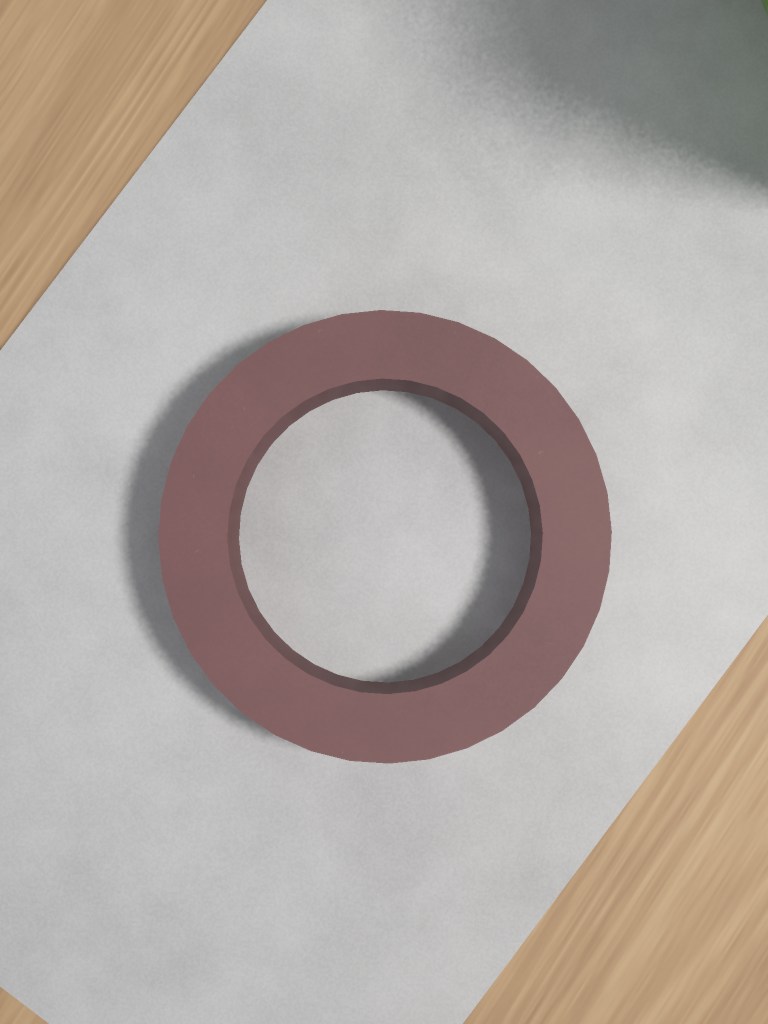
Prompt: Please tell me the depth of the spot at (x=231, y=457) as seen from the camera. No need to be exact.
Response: The camera sees the spot at (x=231, y=457) at a depth of 30 centimeters.

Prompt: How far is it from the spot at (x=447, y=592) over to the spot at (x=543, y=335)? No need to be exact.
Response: The straight-line distance between the spot at (x=447, y=592) and the spot at (x=543, y=335) is 7 centimeters.

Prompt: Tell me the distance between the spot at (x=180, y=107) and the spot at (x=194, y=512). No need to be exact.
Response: A string stretched from the spot at (x=180, y=107) to the spot at (x=194, y=512) would measure 11 centimeters.

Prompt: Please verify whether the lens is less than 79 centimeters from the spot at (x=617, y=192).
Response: Yes

